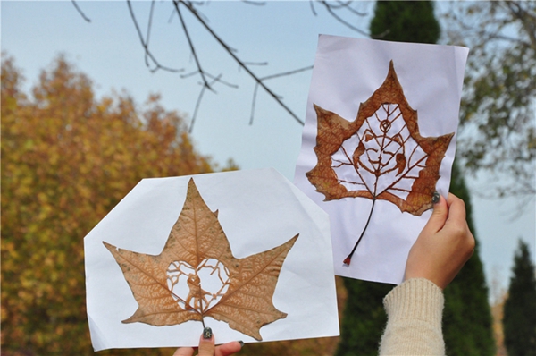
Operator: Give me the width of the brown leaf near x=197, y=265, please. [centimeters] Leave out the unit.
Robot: 22.7
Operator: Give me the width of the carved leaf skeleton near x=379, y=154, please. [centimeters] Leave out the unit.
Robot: 16.8
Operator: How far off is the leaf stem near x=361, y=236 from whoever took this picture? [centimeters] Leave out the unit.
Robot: 97.0
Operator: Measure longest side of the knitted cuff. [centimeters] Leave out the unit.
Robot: 7.4
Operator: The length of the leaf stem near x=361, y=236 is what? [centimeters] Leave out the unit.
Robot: 9.9
